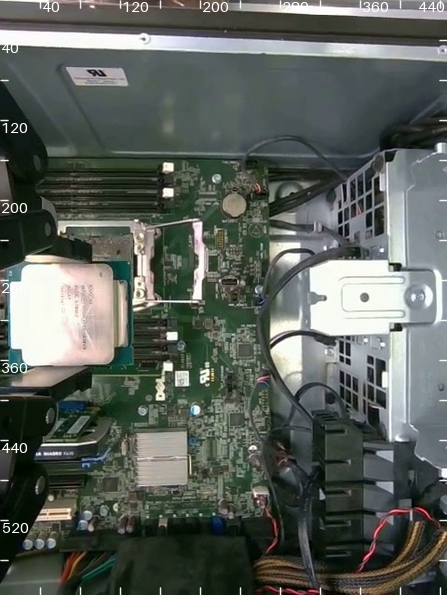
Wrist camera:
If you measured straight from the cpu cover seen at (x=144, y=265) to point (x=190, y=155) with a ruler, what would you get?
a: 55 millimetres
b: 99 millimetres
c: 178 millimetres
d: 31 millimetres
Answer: b
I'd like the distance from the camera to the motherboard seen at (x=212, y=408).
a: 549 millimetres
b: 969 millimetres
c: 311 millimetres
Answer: c
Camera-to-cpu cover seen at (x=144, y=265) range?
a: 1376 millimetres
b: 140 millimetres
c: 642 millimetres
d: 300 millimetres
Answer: d
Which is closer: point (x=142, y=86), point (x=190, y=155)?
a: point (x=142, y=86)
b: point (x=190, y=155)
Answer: a
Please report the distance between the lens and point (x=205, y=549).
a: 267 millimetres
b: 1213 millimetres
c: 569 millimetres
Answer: a
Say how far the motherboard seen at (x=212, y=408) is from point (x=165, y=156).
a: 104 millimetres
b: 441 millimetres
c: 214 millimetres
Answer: c
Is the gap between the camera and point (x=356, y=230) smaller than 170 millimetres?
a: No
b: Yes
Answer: a
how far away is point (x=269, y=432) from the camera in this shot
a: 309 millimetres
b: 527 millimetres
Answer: a
